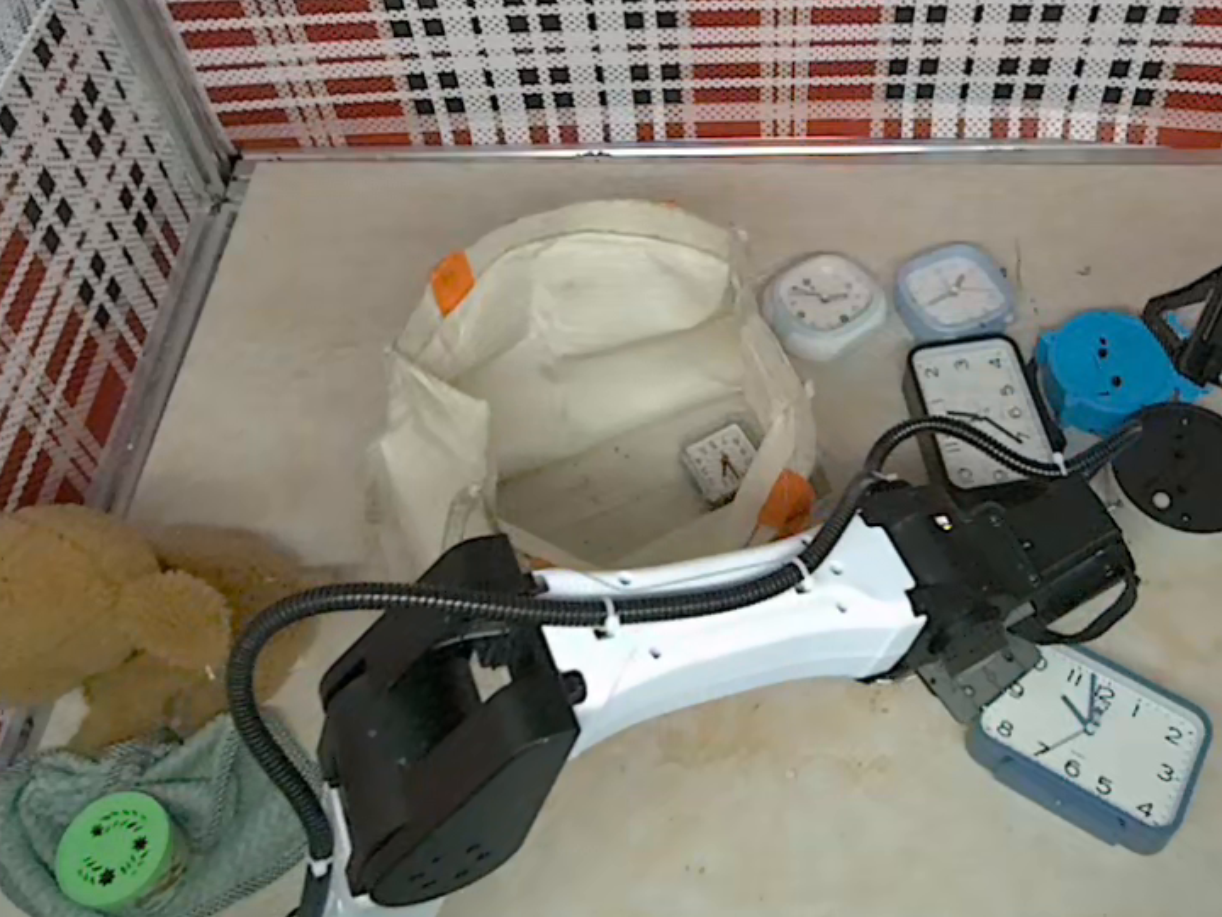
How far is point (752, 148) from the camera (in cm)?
128.0
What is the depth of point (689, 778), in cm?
84.7
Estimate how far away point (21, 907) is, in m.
0.797
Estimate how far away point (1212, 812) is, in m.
0.829
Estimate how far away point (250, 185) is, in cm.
122.8
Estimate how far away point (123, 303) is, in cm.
111.7
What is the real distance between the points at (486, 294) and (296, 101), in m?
0.475
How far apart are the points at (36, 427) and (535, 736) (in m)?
0.727
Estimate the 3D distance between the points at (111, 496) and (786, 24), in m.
0.723
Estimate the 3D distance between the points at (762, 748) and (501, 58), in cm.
68.1
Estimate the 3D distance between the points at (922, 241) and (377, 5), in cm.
54.7
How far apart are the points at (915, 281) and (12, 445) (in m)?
0.734
